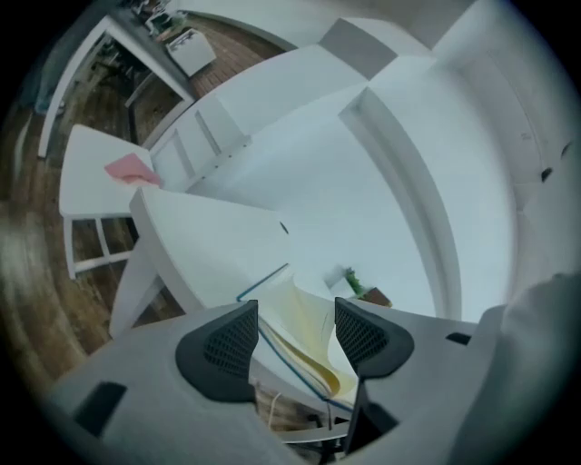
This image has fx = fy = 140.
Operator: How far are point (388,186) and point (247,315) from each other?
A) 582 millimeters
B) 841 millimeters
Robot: B
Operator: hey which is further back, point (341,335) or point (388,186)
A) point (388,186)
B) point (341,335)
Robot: A
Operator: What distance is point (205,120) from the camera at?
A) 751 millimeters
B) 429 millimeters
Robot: B
